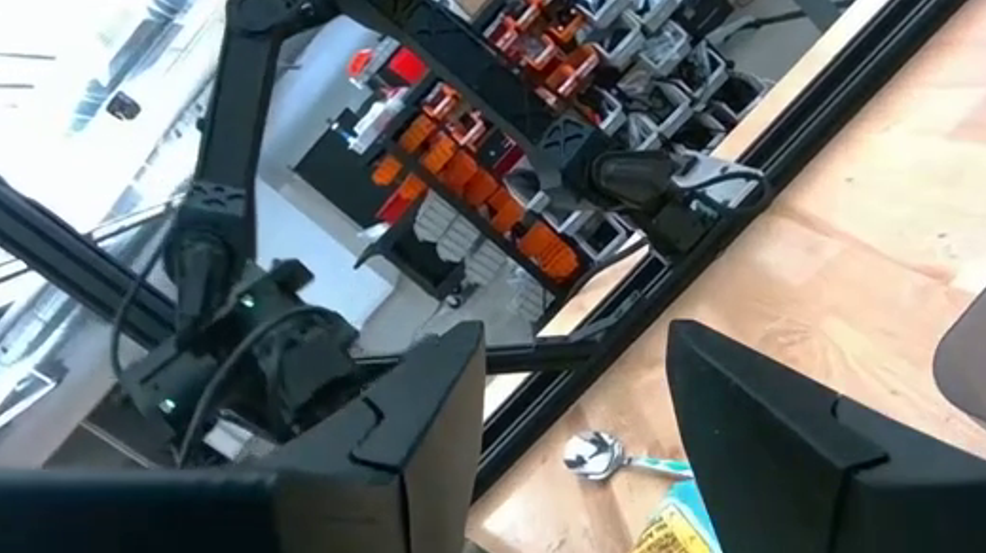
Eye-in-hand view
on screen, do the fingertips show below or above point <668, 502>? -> above
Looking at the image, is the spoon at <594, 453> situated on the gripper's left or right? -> right
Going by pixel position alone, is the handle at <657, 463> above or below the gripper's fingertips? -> below
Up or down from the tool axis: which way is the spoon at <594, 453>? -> down
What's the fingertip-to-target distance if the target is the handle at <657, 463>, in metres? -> 0.334 m
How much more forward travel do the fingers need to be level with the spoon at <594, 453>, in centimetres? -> 27.2 cm
